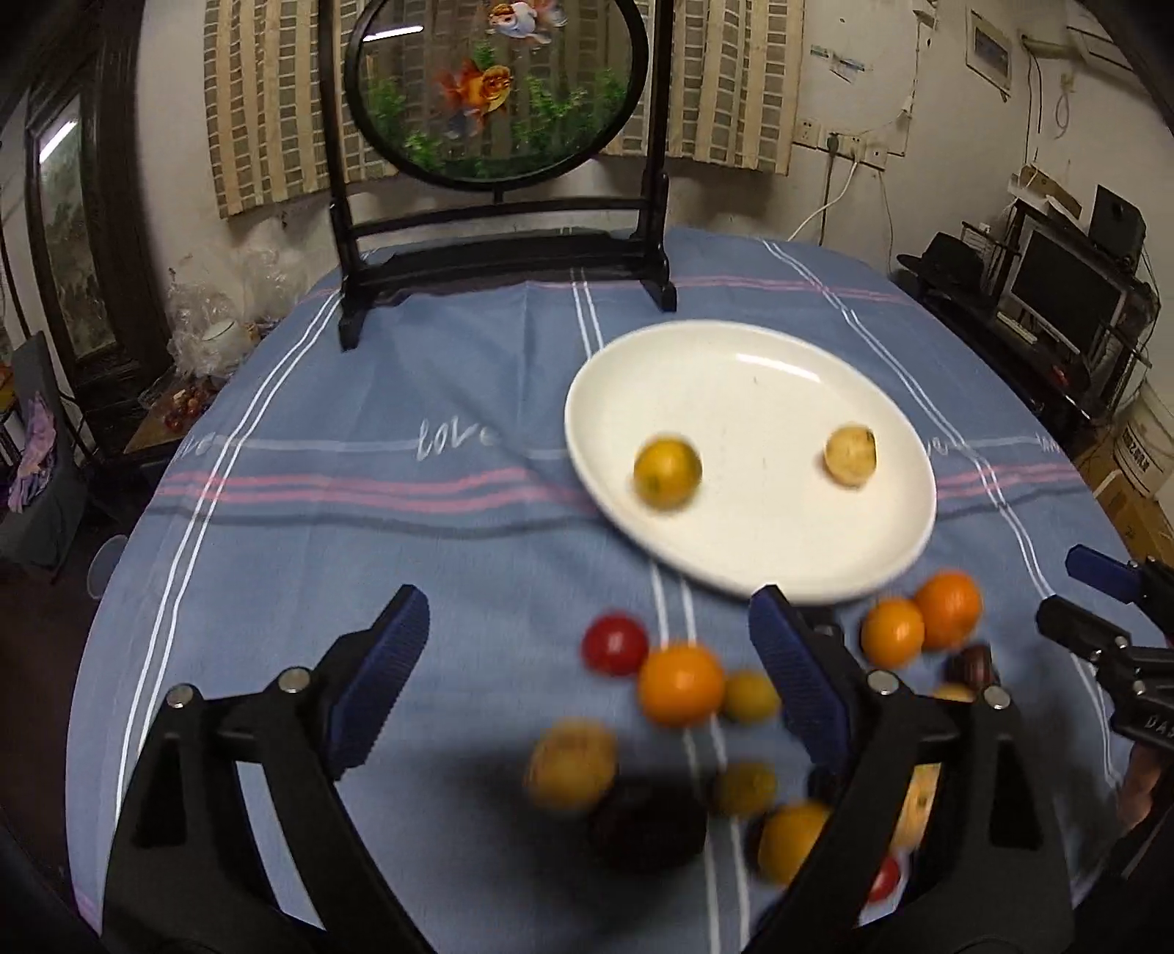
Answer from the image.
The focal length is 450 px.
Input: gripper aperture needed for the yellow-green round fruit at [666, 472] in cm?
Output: Somewhere near 3.8 centimetres.
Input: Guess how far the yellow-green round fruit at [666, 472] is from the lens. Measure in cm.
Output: It's about 23.5 centimetres away.
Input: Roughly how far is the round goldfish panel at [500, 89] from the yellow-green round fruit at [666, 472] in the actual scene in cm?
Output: Around 40.2 centimetres, point to point.
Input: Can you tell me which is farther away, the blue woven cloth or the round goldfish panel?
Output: The round goldfish panel, by depth.
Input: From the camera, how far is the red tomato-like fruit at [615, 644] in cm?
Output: Close to 18.1 centimetres.
